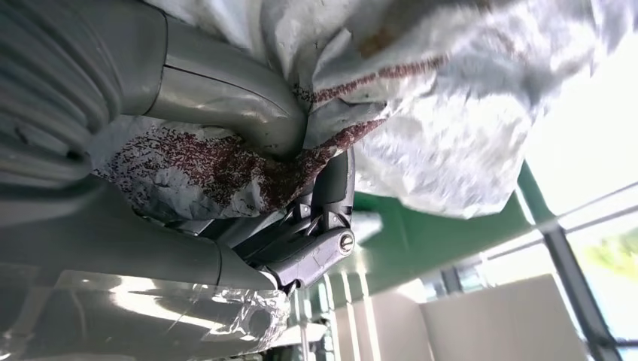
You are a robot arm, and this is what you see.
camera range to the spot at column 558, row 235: 7.2 feet
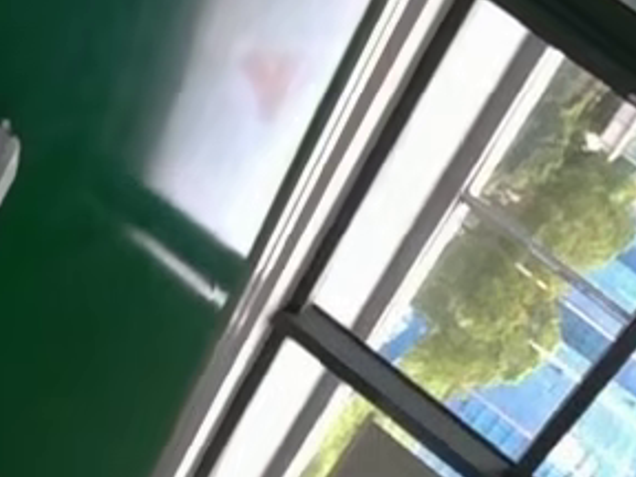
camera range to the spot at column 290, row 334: 10.0 feet
